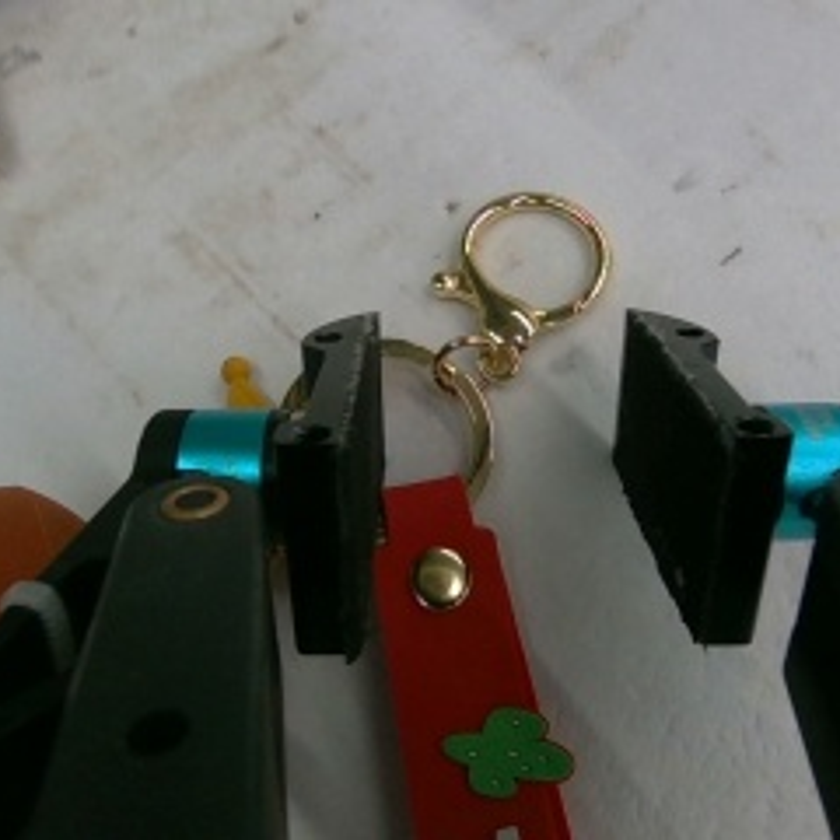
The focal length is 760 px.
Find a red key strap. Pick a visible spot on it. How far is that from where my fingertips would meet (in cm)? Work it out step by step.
Where the fingertips would meet: at (500, 463), depth ≈ 11.2 cm
Red key strap: at (470, 656), depth ≈ 9.3 cm
Ahead = object depth - fingertip depth = 9.3 - 11.2 = -1.9 cm
Right of the fingertips ≈ -0.5 cm
Down from the fingertips ≈ 2.3 cm
Distance = sqrt(ahead^2 + right^2 + down^2) = sqrt((-1.9)^2 + (-0.5)^2 + 2.3^2) = 3.0 cm
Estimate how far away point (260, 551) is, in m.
0.06
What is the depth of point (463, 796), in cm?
8.8
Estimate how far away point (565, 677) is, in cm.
9.8
